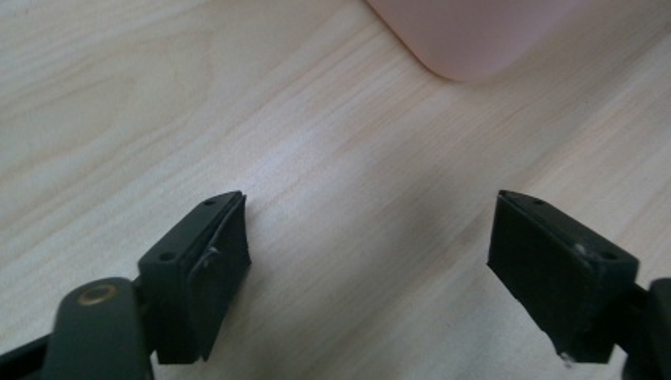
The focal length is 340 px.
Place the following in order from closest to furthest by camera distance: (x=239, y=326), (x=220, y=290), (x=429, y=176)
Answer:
(x=220, y=290)
(x=239, y=326)
(x=429, y=176)

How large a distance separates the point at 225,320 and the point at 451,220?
3.11 inches

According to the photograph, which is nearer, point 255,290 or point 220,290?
point 220,290

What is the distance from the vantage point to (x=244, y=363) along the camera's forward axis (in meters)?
0.10

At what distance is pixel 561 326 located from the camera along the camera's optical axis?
72mm

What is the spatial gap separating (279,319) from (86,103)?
0.09 meters

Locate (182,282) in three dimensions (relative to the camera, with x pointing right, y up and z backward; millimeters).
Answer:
(-27, -16, -61)

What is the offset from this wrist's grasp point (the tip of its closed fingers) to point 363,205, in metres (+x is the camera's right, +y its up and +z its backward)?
(-0.001, 0.003, 0.000)

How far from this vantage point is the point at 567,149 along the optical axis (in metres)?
0.13

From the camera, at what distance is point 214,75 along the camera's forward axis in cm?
11.5

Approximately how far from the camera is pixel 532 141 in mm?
130

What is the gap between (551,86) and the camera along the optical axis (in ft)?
0.45

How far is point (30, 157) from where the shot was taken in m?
0.10

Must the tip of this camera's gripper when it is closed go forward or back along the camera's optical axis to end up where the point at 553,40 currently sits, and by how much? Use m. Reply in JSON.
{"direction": "forward", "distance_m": 0.029}

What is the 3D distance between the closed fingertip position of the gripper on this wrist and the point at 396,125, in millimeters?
34

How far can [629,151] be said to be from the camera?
137 mm

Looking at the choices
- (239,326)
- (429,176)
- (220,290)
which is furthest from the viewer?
(429,176)

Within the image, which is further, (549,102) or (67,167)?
(549,102)

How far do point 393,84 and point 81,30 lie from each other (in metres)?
0.11

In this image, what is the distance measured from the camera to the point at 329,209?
112mm

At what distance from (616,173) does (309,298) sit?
0.13 m

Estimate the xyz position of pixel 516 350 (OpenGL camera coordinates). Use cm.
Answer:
(5.9, -5.3, -11.2)

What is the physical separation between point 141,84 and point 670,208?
0.20 metres

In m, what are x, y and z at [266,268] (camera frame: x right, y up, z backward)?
(-0.021, -0.024, -0.105)

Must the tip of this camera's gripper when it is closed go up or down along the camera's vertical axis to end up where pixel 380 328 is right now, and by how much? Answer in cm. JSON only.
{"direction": "down", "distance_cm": 3.5}

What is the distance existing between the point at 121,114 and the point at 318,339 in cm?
9.3

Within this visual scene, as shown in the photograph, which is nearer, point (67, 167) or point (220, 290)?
point (220, 290)
